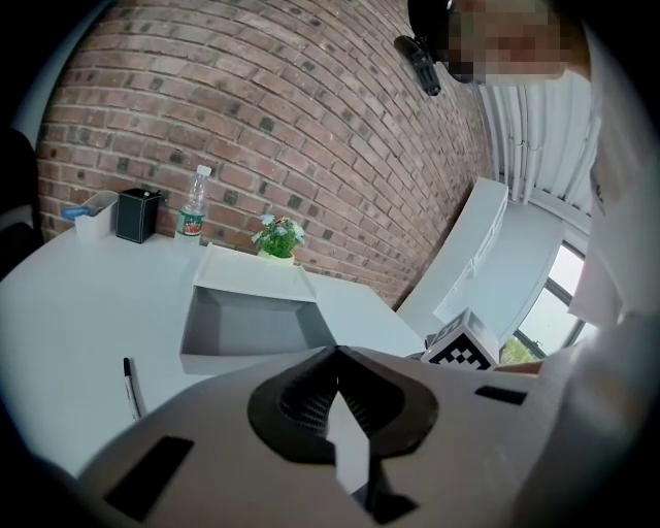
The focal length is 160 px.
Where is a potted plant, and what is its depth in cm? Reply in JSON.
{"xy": [281, 235], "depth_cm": 41.4}
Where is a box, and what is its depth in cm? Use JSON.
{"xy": [253, 305], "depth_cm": 29.4}
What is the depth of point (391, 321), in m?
0.606
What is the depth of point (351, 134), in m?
0.448
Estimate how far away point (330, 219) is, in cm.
59.6
